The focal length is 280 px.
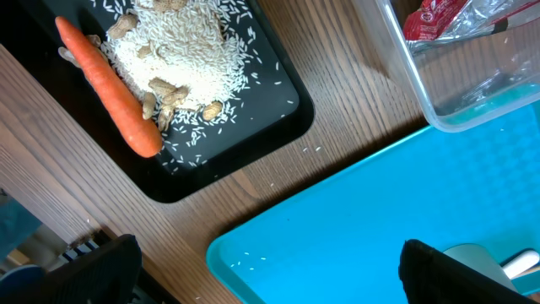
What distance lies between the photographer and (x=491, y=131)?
0.275 metres

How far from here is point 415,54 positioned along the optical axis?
241 millimetres

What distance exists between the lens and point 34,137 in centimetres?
29.0

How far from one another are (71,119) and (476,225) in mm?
475

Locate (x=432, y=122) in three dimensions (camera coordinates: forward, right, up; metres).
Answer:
(0.174, 0.103, 0.020)

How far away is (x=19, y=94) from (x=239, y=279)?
1.073 feet

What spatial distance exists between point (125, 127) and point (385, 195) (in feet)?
0.920

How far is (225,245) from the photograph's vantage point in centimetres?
34.9

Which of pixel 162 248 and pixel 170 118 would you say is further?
pixel 162 248

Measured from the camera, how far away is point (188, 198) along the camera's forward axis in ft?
1.061

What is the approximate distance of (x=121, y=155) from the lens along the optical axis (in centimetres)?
26.3

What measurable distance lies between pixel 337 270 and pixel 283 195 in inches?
5.52

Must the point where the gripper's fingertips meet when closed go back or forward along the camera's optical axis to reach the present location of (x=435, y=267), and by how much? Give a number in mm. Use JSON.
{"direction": "back", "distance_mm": 19}

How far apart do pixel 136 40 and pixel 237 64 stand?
8.9 centimetres

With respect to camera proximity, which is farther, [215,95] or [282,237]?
[282,237]

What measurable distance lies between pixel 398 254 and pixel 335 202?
0.400ft

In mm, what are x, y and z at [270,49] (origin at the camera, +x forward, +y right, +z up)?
(246, -1, 93)

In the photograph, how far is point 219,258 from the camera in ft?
1.169

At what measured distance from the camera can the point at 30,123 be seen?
0.931 ft

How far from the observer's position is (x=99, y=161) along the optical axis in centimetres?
30.3

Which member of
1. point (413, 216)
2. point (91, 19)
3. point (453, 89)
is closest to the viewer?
point (91, 19)

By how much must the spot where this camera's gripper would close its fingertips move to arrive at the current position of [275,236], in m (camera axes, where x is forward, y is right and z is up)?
(0.247, 0.006, -0.071)

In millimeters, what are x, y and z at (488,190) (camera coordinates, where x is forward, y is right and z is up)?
(306, 246, -43)

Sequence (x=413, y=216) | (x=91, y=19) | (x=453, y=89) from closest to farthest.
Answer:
(x=91, y=19)
(x=453, y=89)
(x=413, y=216)

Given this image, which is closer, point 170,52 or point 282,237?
point 170,52

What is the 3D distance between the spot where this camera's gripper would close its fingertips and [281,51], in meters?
0.195

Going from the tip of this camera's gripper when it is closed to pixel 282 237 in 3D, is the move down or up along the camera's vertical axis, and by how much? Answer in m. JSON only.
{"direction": "down", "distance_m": 0.072}
